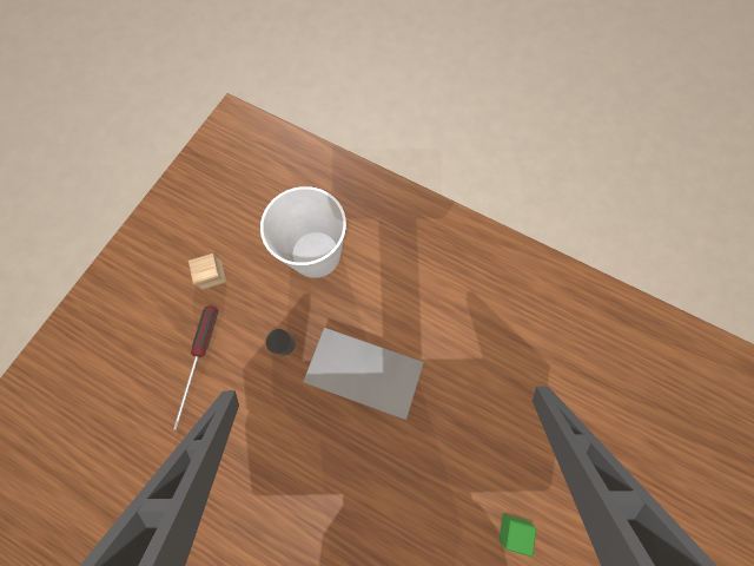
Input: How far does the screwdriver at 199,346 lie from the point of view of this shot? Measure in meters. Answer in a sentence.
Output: It's roughly 0.439 metres from the lens.
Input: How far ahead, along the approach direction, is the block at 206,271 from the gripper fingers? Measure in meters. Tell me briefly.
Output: Estimated 0.307 metres.
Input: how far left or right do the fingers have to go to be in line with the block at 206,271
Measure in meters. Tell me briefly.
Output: Close to 0.202 metres to the left.
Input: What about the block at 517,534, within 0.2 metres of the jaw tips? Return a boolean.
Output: false
